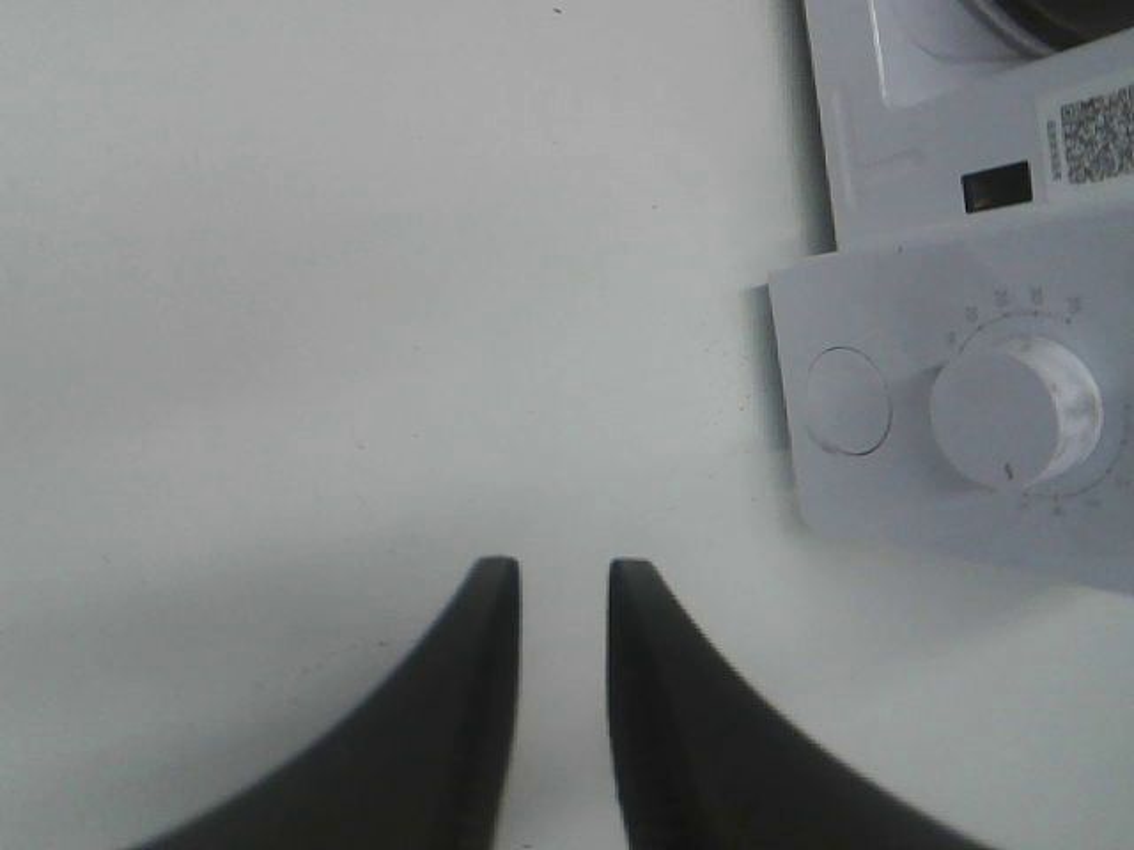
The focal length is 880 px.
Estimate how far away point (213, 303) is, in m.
0.229
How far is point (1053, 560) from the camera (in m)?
0.232
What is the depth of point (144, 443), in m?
0.223
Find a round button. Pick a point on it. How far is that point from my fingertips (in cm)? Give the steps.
Where the fingertips would meet: pixel (569, 622), depth ≈ 12.0 cm
Round button: pixel (847, 397), depth ≈ 28.4 cm
Ahead = object depth - fingertip depth = 28.4 - 12.0 = 16.4 cm
Right of the fingertips ≈ 8.9 cm
Down from the fingertips ≈ -3.0 cm
Straight-line distance = √(ahead² + right² + down²) = √(16.4² + 8.9² + (-3.0)²) = 18.9 cm
